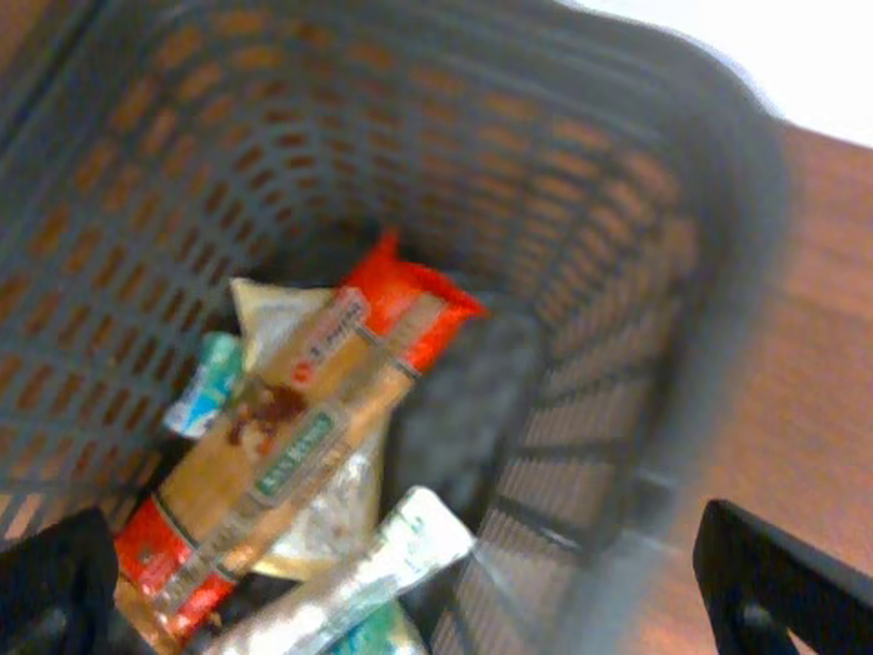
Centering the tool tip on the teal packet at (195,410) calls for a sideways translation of 14.4 centimeters left.
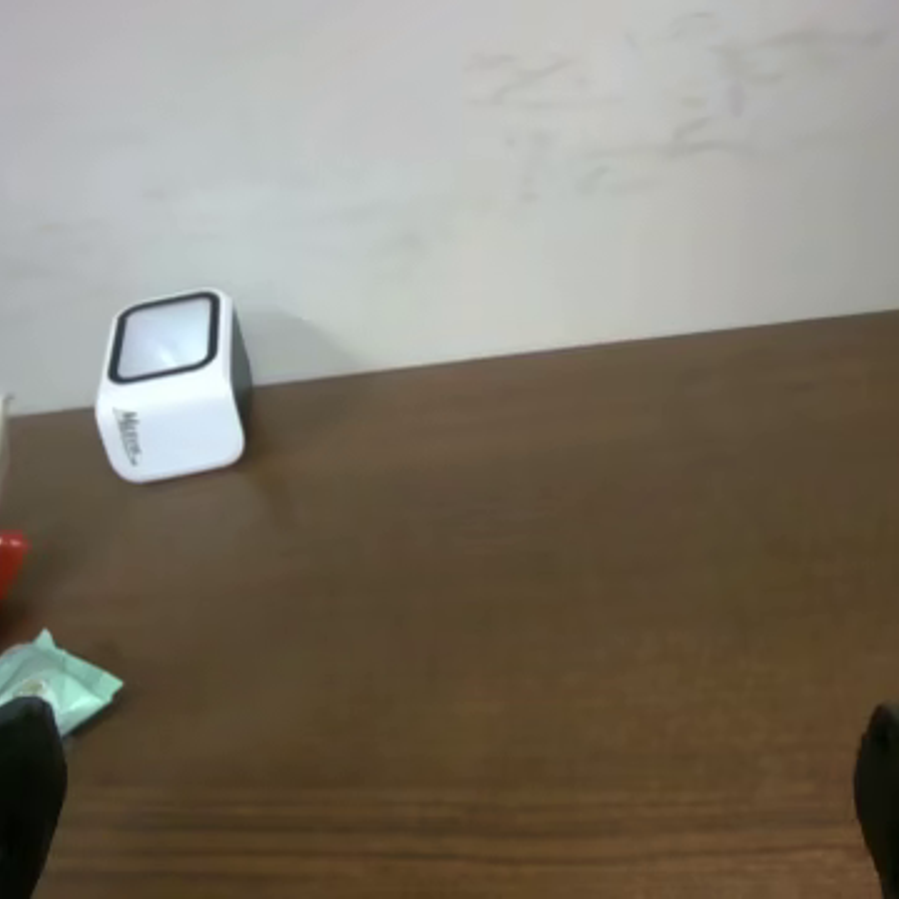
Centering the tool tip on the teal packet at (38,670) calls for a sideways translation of 17.7 centimeters left.
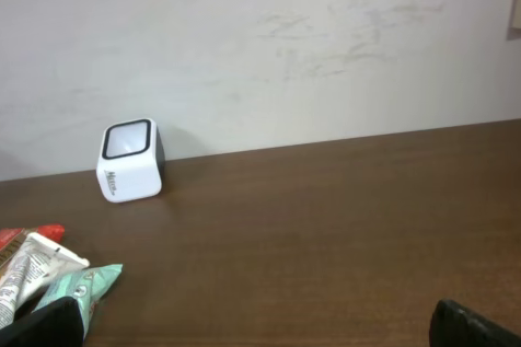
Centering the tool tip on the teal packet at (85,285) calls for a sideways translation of 15.5 centimeters left.
